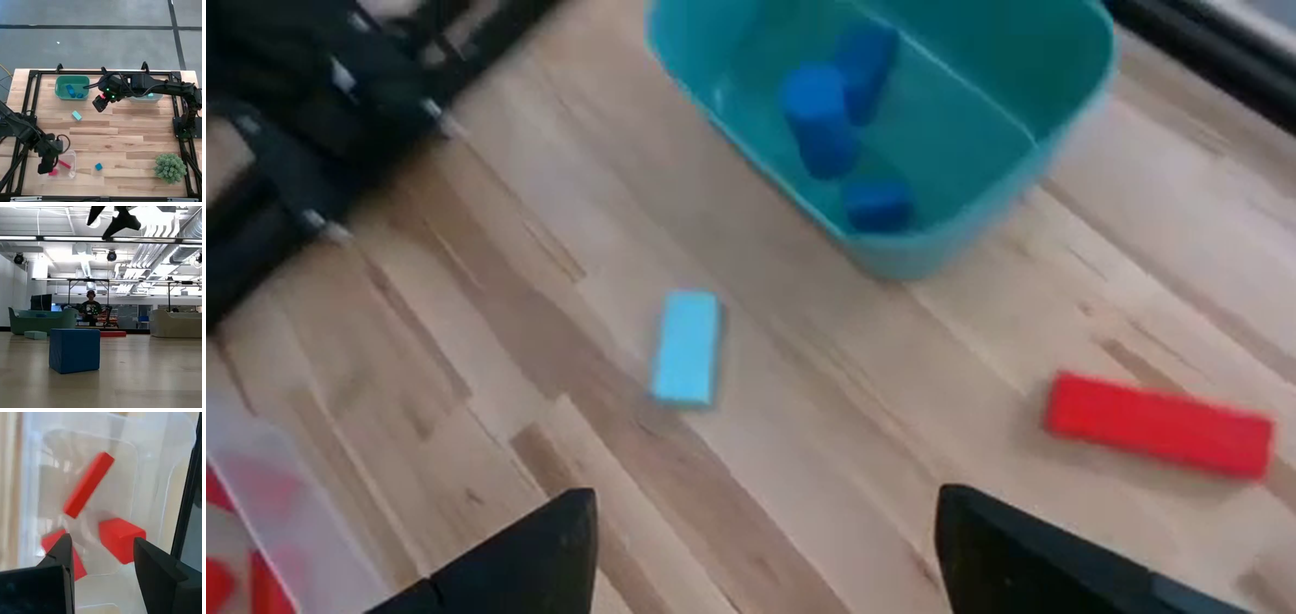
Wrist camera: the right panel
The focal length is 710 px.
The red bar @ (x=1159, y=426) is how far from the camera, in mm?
320 millimetres

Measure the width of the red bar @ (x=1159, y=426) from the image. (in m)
0.031 metres

